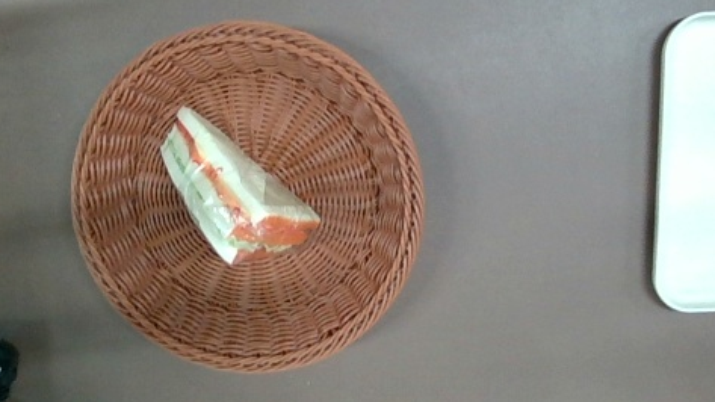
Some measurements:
Is the arm less likely to bump nearby things while moving the basket @ (352, 272) than while moving the sandwich? No
If a slot were just wide enough for the sandwich to pass through, could the basket @ (352, 272) pass through it too? No
